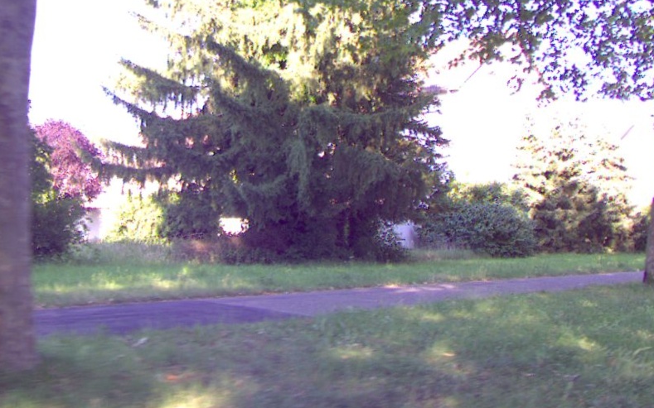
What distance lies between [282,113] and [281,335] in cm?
2165

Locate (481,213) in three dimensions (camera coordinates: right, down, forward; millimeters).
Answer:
(7598, 491, 44473)

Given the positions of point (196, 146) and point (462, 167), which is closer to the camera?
point (196, 146)

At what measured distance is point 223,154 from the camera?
2821 centimetres

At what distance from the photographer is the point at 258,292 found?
14671 mm

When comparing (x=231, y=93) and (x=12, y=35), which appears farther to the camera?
(x=231, y=93)

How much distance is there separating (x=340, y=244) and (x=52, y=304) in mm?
21511

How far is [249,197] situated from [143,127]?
17.4ft

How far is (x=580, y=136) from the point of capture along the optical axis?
5608 centimetres

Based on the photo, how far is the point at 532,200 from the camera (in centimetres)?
5240

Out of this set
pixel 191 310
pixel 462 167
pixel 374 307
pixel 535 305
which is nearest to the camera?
pixel 191 310

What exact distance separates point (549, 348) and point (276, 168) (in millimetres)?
21528

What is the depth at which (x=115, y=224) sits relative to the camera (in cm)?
3855

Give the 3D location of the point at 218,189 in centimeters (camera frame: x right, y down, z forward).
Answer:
(-362, -45, 2722)

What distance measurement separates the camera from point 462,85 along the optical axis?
5533 cm

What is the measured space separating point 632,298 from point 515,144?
3912 centimetres

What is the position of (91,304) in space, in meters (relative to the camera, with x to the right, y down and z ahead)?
(-3.37, 1.39, 11.46)

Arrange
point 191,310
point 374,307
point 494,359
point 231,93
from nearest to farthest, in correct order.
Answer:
point 494,359
point 191,310
point 374,307
point 231,93

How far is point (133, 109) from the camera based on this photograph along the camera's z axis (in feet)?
92.0

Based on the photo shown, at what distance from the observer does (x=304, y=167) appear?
1039 inches

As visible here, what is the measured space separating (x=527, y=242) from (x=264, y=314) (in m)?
35.7

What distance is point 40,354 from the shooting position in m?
6.03

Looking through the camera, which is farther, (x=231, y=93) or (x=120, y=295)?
(x=231, y=93)
